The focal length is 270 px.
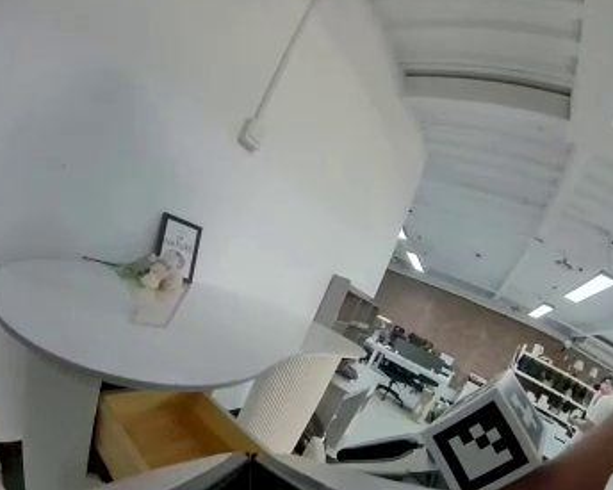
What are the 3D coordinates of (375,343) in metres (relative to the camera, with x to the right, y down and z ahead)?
(1.187, 1.581, 4.293)

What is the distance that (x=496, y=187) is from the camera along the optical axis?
9.032 feet

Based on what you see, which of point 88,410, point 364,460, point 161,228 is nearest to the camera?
point 364,460

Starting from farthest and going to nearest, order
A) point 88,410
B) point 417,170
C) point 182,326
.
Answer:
1. point 417,170
2. point 182,326
3. point 88,410

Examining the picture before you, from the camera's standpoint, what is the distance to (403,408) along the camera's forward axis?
3757mm

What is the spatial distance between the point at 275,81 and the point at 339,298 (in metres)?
1.26

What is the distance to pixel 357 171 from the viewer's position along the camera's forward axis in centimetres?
171.7

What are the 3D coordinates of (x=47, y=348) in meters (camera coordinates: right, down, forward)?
(-0.257, 0.088, 0.180)

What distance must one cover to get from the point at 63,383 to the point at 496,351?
23.886ft

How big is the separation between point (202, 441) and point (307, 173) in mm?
1195

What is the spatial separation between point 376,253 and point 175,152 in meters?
1.85

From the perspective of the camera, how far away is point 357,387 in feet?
5.28

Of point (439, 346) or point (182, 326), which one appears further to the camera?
point (439, 346)

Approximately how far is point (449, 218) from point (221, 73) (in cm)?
380.8

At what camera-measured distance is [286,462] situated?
7.9cm

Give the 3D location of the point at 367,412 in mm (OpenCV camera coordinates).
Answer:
(884, 2121, 3068)

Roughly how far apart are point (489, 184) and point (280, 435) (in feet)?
10.26

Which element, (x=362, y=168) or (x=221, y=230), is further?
(x=362, y=168)

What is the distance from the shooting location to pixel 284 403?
91.8 centimetres

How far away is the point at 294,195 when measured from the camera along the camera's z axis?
1.30m

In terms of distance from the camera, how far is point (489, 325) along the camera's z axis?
18.364 feet

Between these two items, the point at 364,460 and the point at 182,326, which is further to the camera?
the point at 182,326

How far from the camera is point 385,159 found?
2012 millimetres
